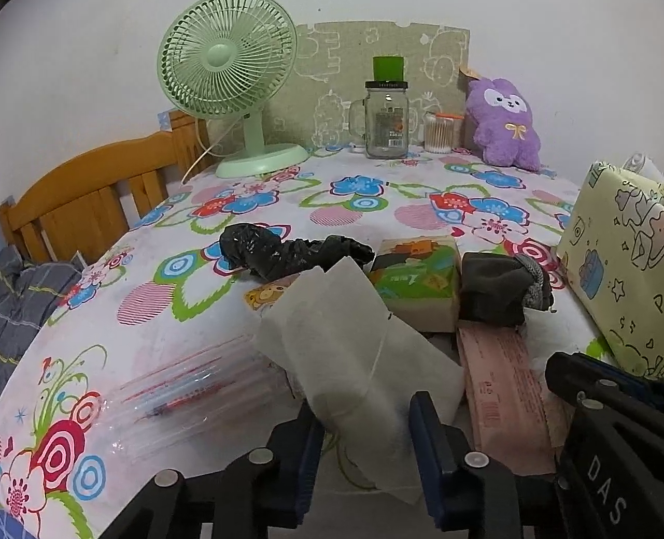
What's nearer the camera in this picture, the green tissue pack at (x=414, y=279) or the cream non-woven fabric pouch at (x=347, y=346)?
[A] the cream non-woven fabric pouch [B] the green tissue pack
[A]
Under 30 inches from the camera, the spot at (x=415, y=179)?
[A] Yes [B] No
[A]
Tell me whether the flower-print tablecloth at (x=393, y=196) is closer to the camera than the spot at (x=630, y=311).
[A] Yes [B] No
[B]
Estimate how far the spot at (x=441, y=437) lies from the cream non-woven fabric pouch at (x=347, y=346) in the physical scene.
[A] 1.0 inches [B] 3.0 inches [C] 0.5 inches [D] 1.7 inches
[D]
Which of these two is further from the camera: the spot at (x=250, y=84), the spot at (x=221, y=417)?
[A] the spot at (x=250, y=84) [B] the spot at (x=221, y=417)
[A]
What depth would a depth sensor at the camera report for the spot at (x=549, y=320)?
[A] 3.9 inches [B] 11.8 inches [C] 6.8 inches [D] 20.6 inches
[C]
How far is the green tissue pack at (x=414, y=279) located from the flower-print tablecloth at (x=393, y=196)?
[A] 5.6 inches [B] 8.3 inches
[B]
